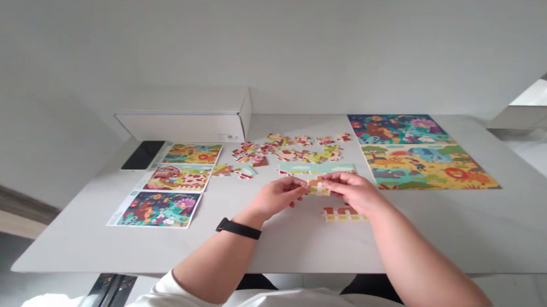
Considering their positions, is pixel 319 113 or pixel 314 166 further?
pixel 319 113

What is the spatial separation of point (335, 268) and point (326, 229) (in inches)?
4.00

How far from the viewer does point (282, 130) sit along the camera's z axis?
0.766 m

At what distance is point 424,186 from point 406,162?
0.110 metres

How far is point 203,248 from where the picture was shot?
31.5 centimetres

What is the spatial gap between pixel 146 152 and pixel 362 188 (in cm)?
70.4

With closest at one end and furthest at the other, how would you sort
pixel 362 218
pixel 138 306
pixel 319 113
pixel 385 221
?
pixel 138 306 < pixel 385 221 < pixel 362 218 < pixel 319 113

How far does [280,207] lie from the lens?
15.47 inches

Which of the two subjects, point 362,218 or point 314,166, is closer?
point 362,218

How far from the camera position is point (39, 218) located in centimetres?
67.1

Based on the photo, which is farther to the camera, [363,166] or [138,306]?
[363,166]

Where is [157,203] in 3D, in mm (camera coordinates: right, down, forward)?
(-278, 161, 496)

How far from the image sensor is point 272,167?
601 mm

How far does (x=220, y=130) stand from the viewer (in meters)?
0.762

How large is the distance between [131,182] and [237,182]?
11.03 inches

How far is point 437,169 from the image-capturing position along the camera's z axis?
1.896 feet

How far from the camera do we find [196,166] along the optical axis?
0.613 meters

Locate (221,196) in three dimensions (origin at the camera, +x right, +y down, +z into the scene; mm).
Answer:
(-129, 141, 511)

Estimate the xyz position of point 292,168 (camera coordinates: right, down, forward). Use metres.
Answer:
(0.054, 0.057, 0.596)

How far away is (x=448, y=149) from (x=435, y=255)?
0.521 meters

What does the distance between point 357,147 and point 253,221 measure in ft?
1.529

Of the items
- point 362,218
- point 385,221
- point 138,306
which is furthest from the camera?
point 362,218

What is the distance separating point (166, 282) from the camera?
0.276 m
